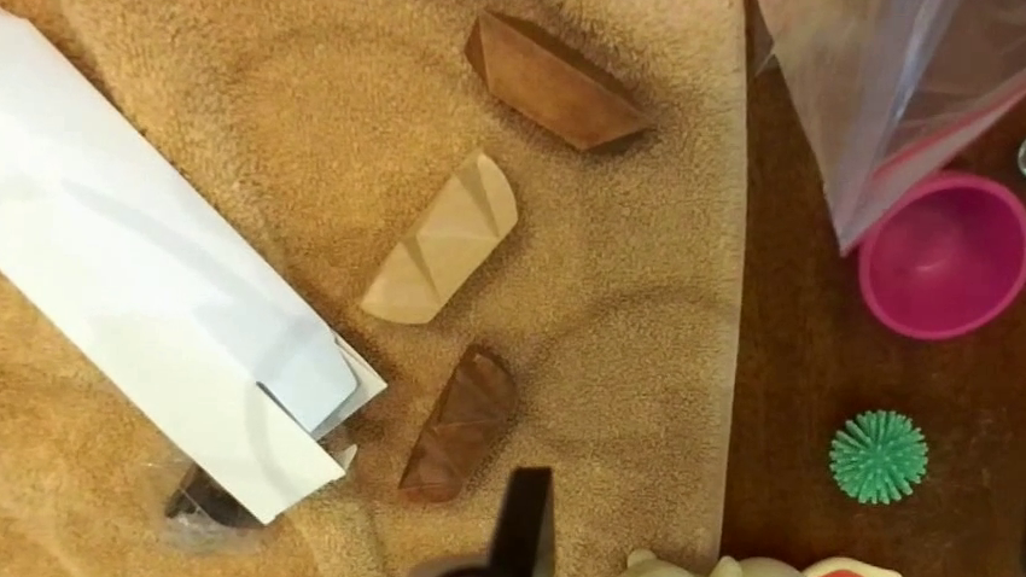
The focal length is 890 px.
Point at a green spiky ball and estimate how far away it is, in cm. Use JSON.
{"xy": [876, 458], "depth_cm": 35.5}
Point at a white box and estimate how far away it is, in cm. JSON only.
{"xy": [93, 240], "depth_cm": 26.0}
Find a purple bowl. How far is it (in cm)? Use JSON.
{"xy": [944, 255], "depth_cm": 33.5}
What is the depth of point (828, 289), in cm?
34.9
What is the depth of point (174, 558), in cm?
39.3
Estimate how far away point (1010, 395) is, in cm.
37.4
